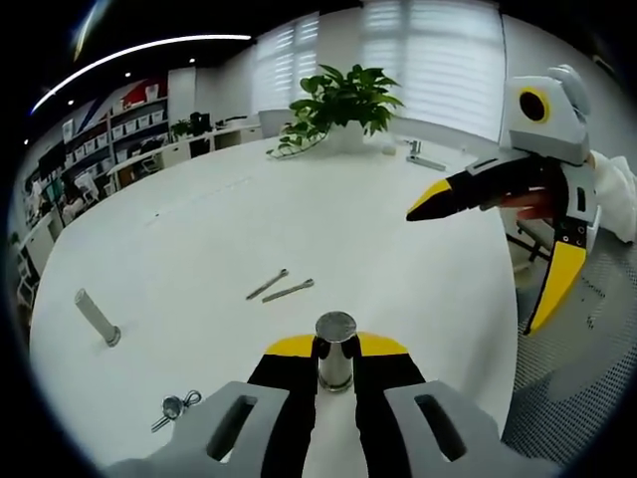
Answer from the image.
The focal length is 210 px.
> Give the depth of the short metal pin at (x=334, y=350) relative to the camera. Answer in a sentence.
That's 94 millimeters.
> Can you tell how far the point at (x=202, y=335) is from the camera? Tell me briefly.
Around 146 millimeters.
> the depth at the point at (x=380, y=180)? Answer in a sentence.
I'd estimate 483 millimeters.
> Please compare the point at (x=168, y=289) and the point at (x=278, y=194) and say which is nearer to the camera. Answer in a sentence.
It looks like the point at (x=168, y=289) is nearer.
